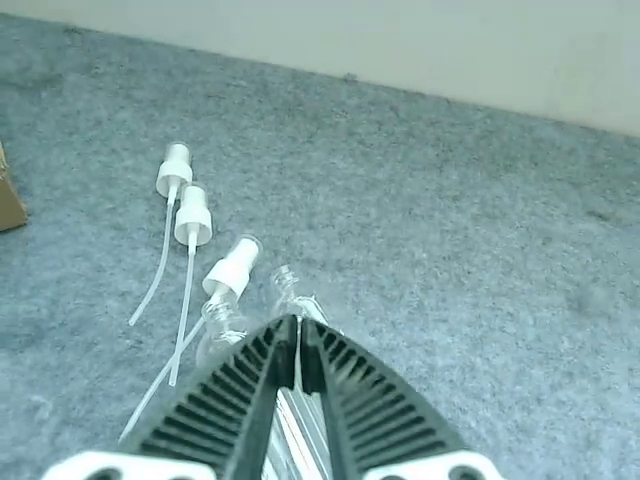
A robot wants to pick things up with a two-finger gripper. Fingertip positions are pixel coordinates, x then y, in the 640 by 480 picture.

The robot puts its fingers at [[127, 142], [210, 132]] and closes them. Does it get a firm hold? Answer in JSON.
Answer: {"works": false, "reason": "misses"}

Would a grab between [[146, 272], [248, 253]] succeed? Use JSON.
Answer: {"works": false, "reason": "slips"}

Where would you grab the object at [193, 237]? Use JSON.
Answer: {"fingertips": [[130, 220], [235, 186]]}

